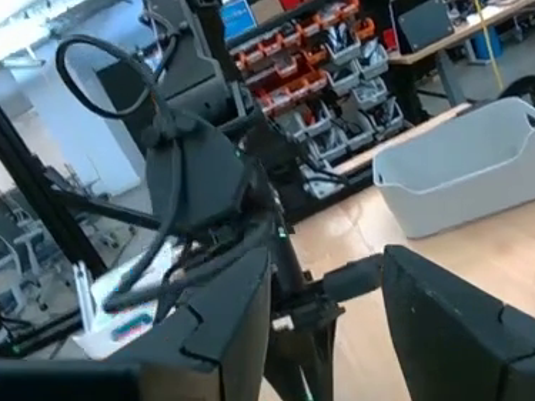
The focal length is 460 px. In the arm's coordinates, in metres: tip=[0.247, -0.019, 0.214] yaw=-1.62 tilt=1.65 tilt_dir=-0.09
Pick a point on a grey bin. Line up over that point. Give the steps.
Grey bin: pixel (488, 176)
Where the gripper would land: below the picture
Gap right in the picture ≈ 0.158 m
Gap up in the picture ≈ 0.379 m
Picture right, in the arm's axes = (cos(yaw), sin(yaw)) = (cos(-1.62), sin(-1.62)) = (-0.049, -0.999)
Picture up, in the arm's axes = (-sin(yaw), cos(yaw)) = (0.999, -0.049)
Move = gap right × picture right + gap up × picture up = 0.158 × (-0.049, -0.999) + 0.379 × (0.999, -0.049) = (0.371, -0.176) m
Target = tip + move = (0.247, -0.019) + (0.371, -0.176) = (0.618, -0.195) m
Distance to move = √(0.371² + (-0.176)²) = 0.411 m
Lined up to begin with (within 0.02 m)? 0.411 ≥ 0.02, so no
